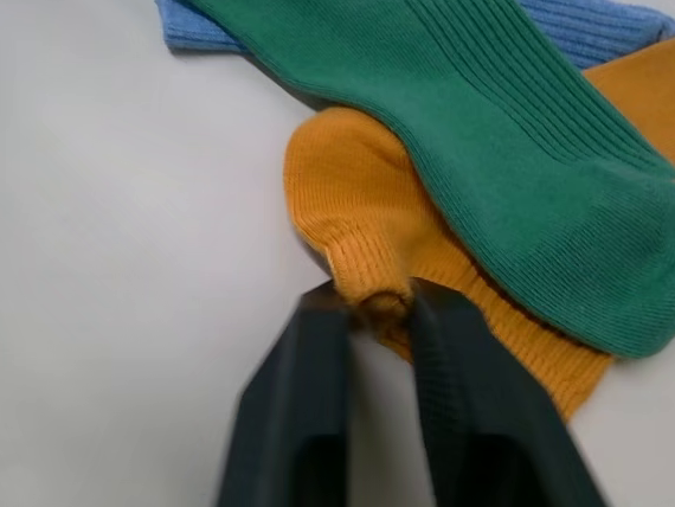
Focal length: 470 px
the yellow sock near x=368, y=218 distance from lens ... 10 cm.
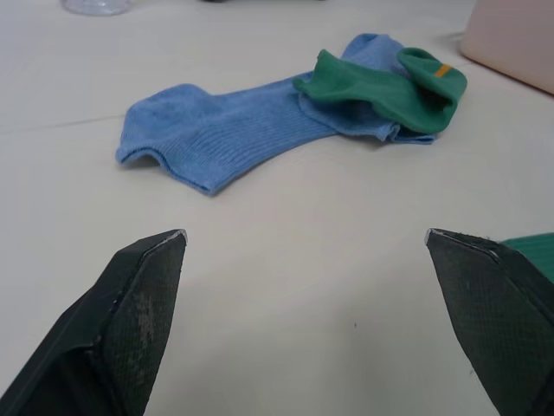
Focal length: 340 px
the spot at pixel x=359, y=387 distance from lens ... 12 cm.
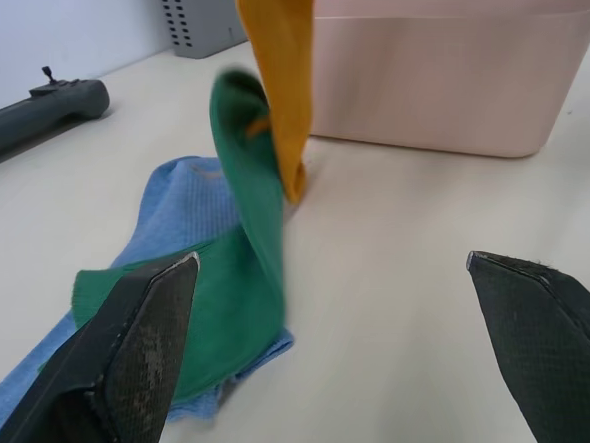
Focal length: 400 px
the spot at pixel x=517, y=263 distance from lens ... 8 cm.
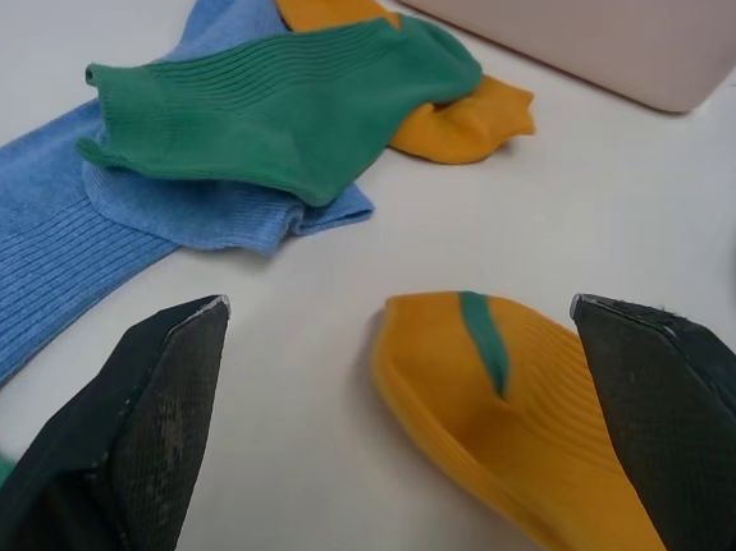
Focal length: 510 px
the spot at pixel x=722, y=376 distance from lens ... 7 cm.
